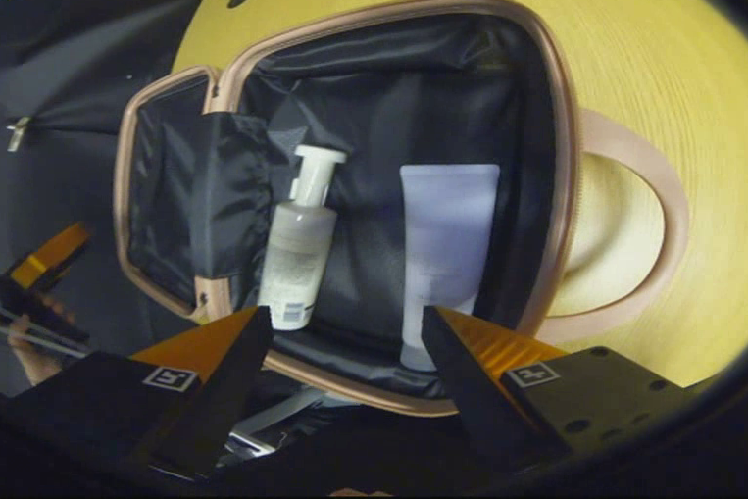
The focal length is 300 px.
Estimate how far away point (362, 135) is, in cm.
22.1
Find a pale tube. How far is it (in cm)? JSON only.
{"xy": [447, 190], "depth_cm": 17.8}
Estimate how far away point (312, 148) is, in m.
0.22
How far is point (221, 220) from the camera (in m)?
0.23
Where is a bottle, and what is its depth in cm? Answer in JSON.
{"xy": [303, 223], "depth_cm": 22.0}
